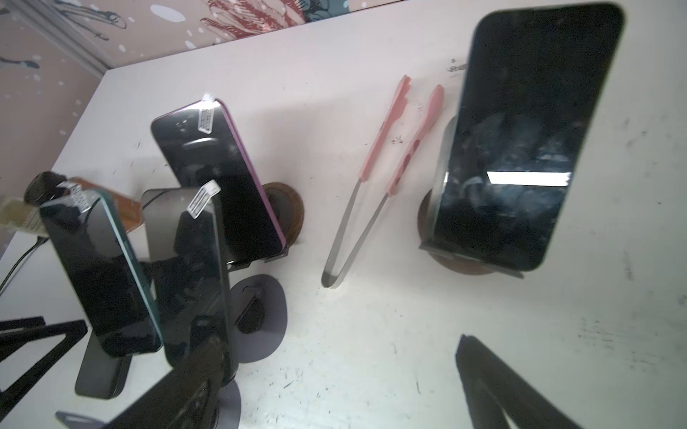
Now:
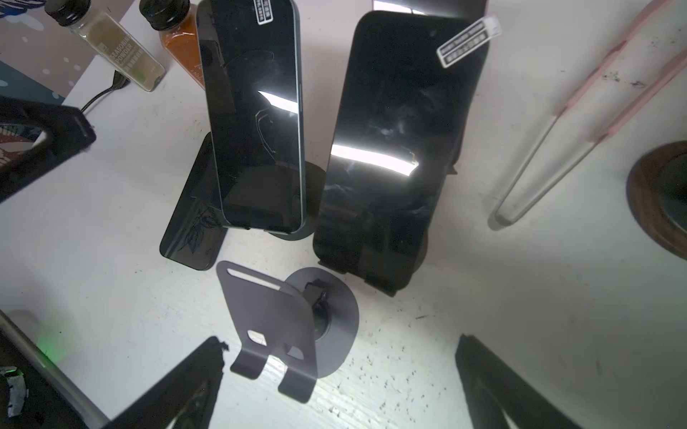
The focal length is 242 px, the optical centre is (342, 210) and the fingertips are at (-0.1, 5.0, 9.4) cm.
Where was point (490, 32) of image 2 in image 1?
[210, 193]
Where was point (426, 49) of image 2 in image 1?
[182, 209]
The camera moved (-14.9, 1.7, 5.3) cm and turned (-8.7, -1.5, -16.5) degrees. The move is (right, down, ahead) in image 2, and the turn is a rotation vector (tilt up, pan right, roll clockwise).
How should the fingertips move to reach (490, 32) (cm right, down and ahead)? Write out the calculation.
Match in image 1: (210, 193)
Lens distortion: small
Without the rotation = (210, 193) rotated by (8.7, 1.5, 16.5) degrees = (229, 119)
Parallax in x = 229 − 490 = -261 px
Pixels from centre = 229 − 342 = -113 px
Depth = (focal length × move right − pixels from centre × move ahead) / parallax = (242 × (-14.9) − (-113) × 5.3) / (-261) = (-3605.8 − (-598.9)) / (-261) = -3006.9 / (-261) = 11.5 cm
Right of the camera ≈ 7.0 cm
Down from the camera ≈ -8.0 cm
Offset = (right, down, depth) − fingertips = (7.0, -8.0, 11.5) − (-0.1, 5.0, 9.4) = (7.1, -13.0, 2.1) cm
Between the fingers? no
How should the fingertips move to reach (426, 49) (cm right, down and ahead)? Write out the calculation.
Match in image 1: (182, 209)
Lens distortion: small
Without the rotation = (182, 209) rotated by (8.7, 1.5, 16.5) degrees = (199, 127)
Parallax in x = 199 − 426 = -227 px
Pixels from centre = 199 − 342 = -143 px
Depth = (focal length × move right − pixels from centre × move ahead) / parallax = (242 × (-14.9) − (-143) × 5.3) / (-227) = (-3605.8 − (-757.9)) / (-227) = -2847.9 / (-227) = 12.5 cm
Right of the camera ≈ 4.4 cm
Down from the camera ≈ -7.8 cm
Offset = (right, down, depth) − fingertips = (4.4, -7.8, 12.5) − (-0.1, 5.0, 9.4) = (4.5, -12.8, 3.1) cm
Between the fingers? no
